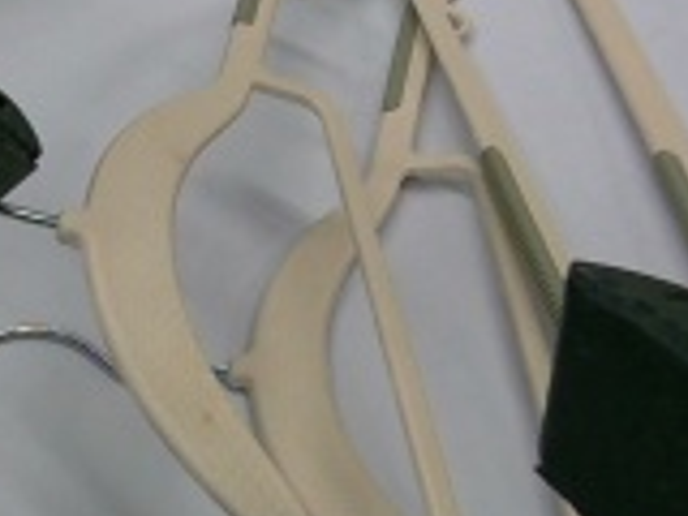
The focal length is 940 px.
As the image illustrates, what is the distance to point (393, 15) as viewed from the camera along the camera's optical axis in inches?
14.24

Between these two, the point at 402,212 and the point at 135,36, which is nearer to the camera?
the point at 402,212

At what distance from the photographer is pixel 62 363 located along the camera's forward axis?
0.234m

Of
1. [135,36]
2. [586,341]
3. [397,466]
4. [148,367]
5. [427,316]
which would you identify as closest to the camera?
[586,341]

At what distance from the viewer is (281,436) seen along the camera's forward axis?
221 millimetres

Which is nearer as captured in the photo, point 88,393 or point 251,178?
point 88,393

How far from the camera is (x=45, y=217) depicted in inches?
10.44

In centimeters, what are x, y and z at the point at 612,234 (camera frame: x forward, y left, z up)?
(27.9, -7.1, 0.6)

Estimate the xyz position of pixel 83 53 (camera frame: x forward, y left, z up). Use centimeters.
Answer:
(33.9, 9.7, 7.7)

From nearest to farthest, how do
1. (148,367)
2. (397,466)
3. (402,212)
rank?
(148,367)
(397,466)
(402,212)

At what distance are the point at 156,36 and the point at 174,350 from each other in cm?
21.3

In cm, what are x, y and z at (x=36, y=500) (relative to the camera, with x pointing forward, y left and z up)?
(20.5, 7.0, -5.6)

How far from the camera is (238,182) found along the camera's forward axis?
290mm

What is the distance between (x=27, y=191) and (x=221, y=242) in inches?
2.62

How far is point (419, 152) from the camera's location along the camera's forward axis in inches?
11.86

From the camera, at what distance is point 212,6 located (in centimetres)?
36.6

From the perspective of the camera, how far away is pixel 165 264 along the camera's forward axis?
7.04 inches

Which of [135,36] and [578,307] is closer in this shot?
[578,307]

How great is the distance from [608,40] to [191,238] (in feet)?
0.534

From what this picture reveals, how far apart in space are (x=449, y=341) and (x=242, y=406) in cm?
5.5

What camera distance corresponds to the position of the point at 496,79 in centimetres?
33.2

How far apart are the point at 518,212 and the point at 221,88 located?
9.4cm

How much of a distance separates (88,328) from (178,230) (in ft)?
0.146
